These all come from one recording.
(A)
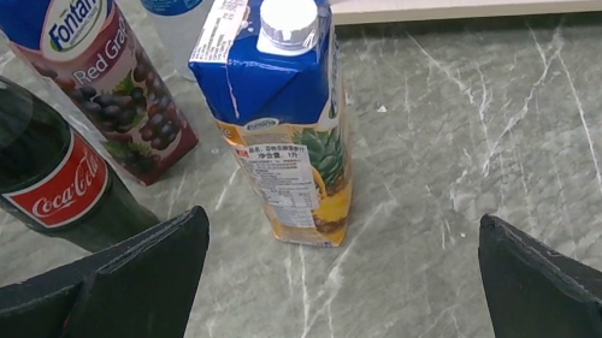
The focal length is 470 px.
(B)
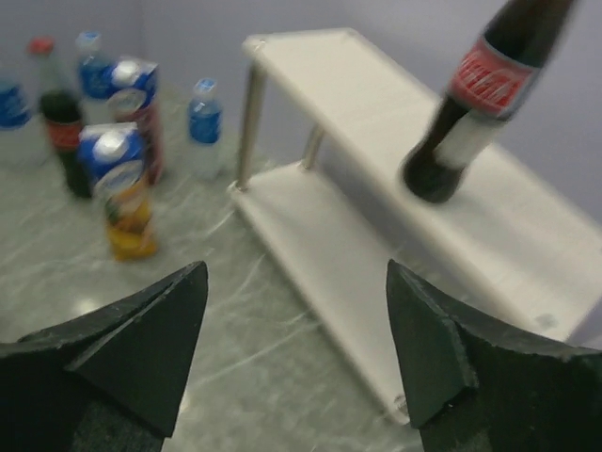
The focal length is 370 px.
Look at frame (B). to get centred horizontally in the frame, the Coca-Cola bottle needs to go left.
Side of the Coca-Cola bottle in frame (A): left.
